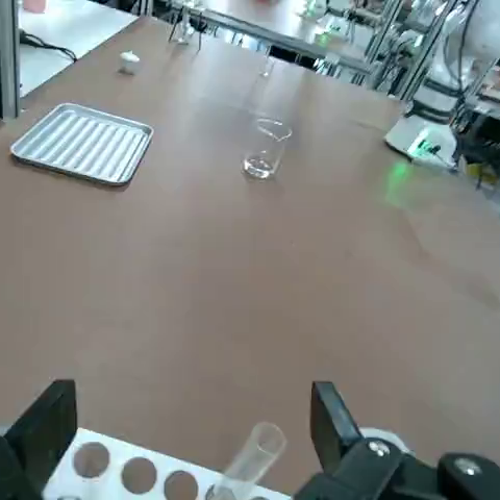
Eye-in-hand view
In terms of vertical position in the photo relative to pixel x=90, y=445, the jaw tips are further up.
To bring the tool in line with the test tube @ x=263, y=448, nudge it right.
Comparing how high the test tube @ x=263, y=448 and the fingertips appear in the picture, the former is lower.
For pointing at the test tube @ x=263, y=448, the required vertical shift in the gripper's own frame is down.
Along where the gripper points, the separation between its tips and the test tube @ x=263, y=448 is 7.1cm.
